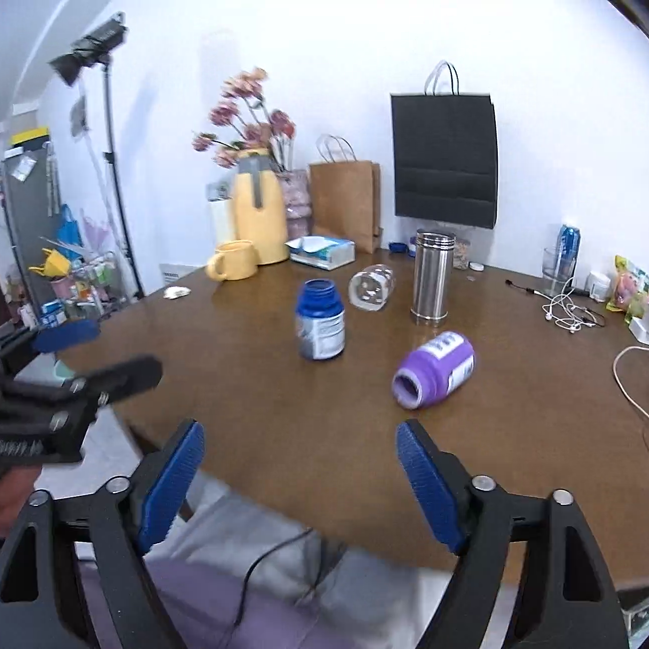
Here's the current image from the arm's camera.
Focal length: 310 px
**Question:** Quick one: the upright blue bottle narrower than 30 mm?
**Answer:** No

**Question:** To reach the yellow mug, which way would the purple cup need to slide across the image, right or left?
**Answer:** Left

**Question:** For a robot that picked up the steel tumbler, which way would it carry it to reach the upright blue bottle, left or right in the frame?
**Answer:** Left

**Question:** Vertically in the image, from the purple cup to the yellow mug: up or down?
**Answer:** Up

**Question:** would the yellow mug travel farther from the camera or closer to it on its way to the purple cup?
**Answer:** Closer

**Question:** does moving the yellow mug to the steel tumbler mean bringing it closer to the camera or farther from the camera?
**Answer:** Closer

